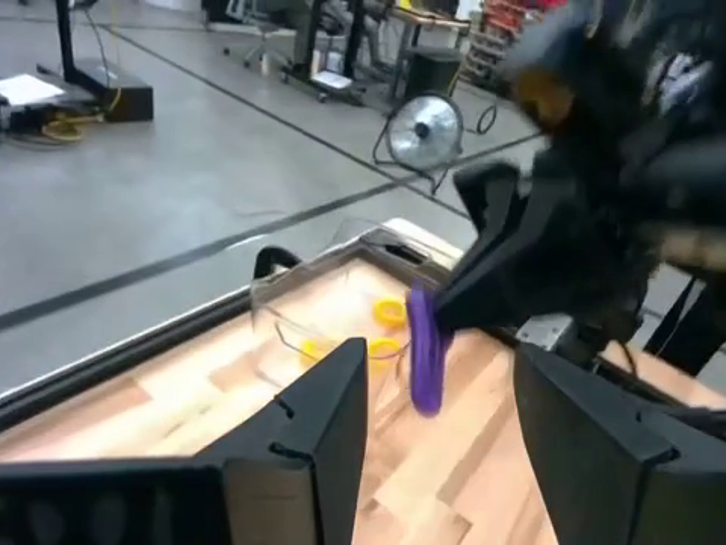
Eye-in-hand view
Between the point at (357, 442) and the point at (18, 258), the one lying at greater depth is the point at (18, 258).
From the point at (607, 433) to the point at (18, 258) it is 2138 millimeters.
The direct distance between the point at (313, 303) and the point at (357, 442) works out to 592 millimeters.
